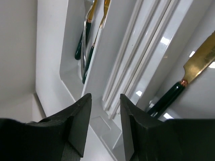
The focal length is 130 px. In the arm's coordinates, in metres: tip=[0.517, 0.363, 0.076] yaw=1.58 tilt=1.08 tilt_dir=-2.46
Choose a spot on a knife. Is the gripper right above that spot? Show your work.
Knife: pixel (198, 64)
Where the gripper would land: (129, 91)
Error right in the image ≈ 0.077 m
Error up in the image ≈ 0.036 m
Image right, in the arm's axes = (cos(yaw), sin(yaw)) = (cos(1.58), sin(1.58)) = (-0.009, 1.000)
Image up, in the arm's axes = (-sin(yaw), cos(yaw)) = (-1.000, -0.009)
Move = error right · image right + error up · image up = 0.077 · (-0.009, 1.000) + 0.036 · (-1.000, -0.009) = (-0.037, 0.077) m
Goal = tip + move = (0.517, 0.363) + (-0.037, 0.077) = (0.480, 0.440) m
Length of the move = √((-0.037)² + 0.077²) = 0.085 m
Lined up (within 0.02 m)? 0.085 ≥ 0.02, so no
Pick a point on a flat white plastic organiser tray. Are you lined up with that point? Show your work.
Flat white plastic organiser tray: pixel (50, 40)
Where the gripper would land: (129, 91)
Error right in the image ≈ -0.328 m
Error up in the image ≈ 0.113 m
Image right, in the arm's axes = (cos(yaw), sin(yaw)) = (cos(1.58), sin(1.58)) = (-0.009, 1.000)
Image up, in the arm's axes = (-sin(yaw), cos(yaw)) = (-1.000, -0.009)
Move = error right · image right + error up · image up = -0.328 · (-0.009, 1.000) + 0.113 · (-1.000, -0.009) = (-0.110, -0.329) m
Goal = tip + move = (0.517, 0.363) + (-0.110, -0.329) = (0.407, 0.034) m
Length of the move = √((-0.110)² + (-0.329)²) = 0.347 m
Lined up (within 0.02 m)? 0.347 ≥ 0.02, so no
